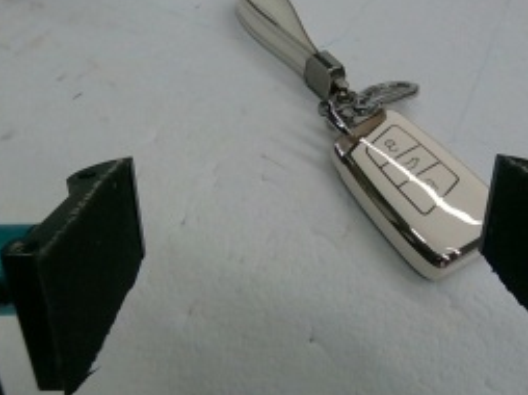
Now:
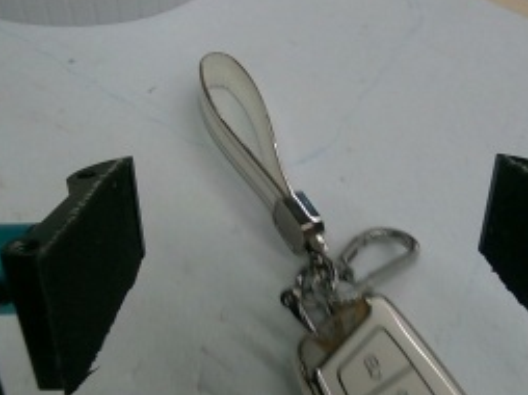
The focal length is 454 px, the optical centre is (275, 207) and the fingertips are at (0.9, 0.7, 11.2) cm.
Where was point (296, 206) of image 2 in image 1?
[322, 59]
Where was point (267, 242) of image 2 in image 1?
[300, 94]
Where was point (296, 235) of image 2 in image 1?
[324, 79]
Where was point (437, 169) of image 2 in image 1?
[430, 50]
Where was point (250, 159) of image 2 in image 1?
[283, 34]
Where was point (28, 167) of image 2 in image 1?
[112, 55]
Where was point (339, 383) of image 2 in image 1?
[368, 156]
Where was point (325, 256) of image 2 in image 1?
[349, 91]
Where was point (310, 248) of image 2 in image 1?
[336, 87]
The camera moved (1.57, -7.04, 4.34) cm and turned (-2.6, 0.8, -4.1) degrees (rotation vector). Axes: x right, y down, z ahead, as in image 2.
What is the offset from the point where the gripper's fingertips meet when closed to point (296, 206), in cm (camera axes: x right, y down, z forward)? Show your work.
In image 1: (322, 59)
Lens distortion: small
Corrected for the turn = (322, 59) rotated by (2.6, -0.8, 4.1) degrees = (328, 40)
Shift in y = 40 - 206 = -166 px
Pixels from centre = 40 - 207 = -167 px
Depth = (focal length * move down - pixels from centre * move ahead) / shift = (454 * (-7.04) - (-167) * 4.34) / (-166) = (-3196.16 - (-724.78)) / (-166) = -2471.38 / (-166) = 14.9 cm
Right of the camera = (x - centre x) * depth / focal length = (296 - 275) * 14.9 / 454 = 0.7 cm
Down from the camera = (y - centre y) * depth / focal length = (206 - 207) * 14.9 / 454 = 0.0 cm
Offset = (right, down, depth) - fingertips = (0.7, 0.0, 14.9) - (0.9, 0.7, 11.2) = (-0.2, -0.7, 3.7) cm
Would closing now pinch that exact spot? no
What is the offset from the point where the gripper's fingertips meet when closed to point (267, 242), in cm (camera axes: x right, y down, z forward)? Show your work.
In image 1: (300, 94)
Lens distortion: small
Corrected for the turn = (300, 94) rotated by (2.6, -0.8, 4.1) degrees = (303, 74)
Shift in y = 74 - 242 = -168 px
Pixels from centre = 74 - 207 = -133 px
Depth = (focal length * move down - pixels from centre * move ahead) / shift = (454 * (-7.04) - (-133) * 4.34) / (-168) = (-3196.16 - (-577.22)) / (-168) = -2618.94 / (-168) = 15.6 cm
Right of the camera = (x - centre x) * depth / focal length = (267 - 275) * 15.6 / 454 = -0.3 cm
Down from the camera = (y - centre y) * depth / focal length = (242 - 207) * 15.6 / 454 = 1.2 cm
Offset = (right, down, depth) - fingertips = (-0.3, 1.2, 15.6) - (0.9, 0.7, 11.2) = (-1.2, 0.5, 4.4) cm
Would closing now pinch that exact spot? no
